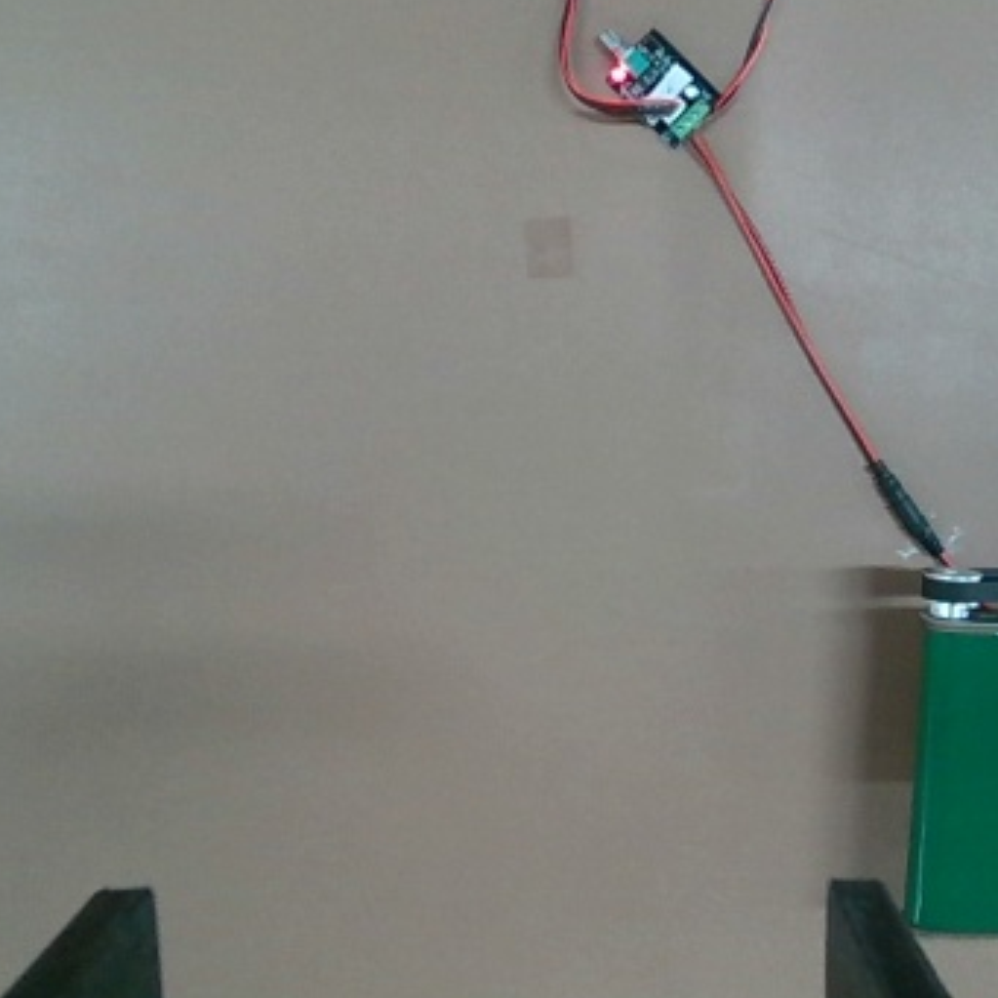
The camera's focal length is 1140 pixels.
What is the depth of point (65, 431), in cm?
57.6
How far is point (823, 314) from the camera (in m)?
0.582
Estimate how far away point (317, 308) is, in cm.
57.3
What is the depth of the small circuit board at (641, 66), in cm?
57.0
